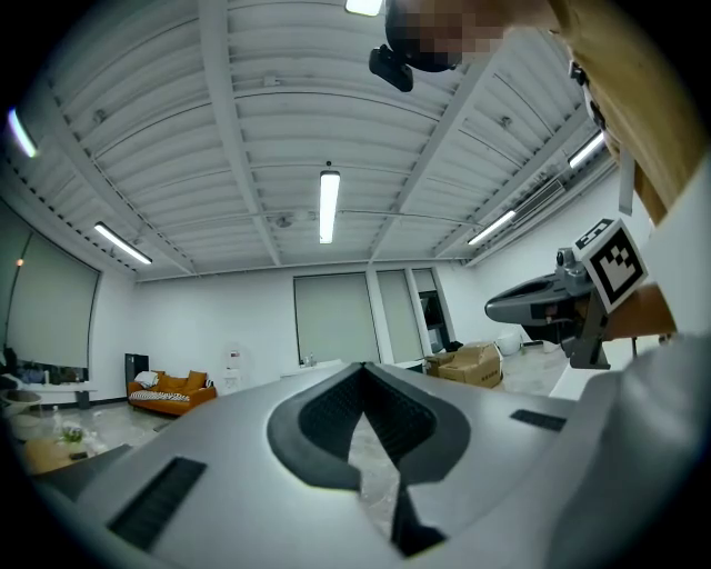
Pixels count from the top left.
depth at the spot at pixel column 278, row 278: 10.5 ft
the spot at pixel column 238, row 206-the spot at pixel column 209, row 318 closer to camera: the spot at pixel column 238, row 206
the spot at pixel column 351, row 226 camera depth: 8.7 ft
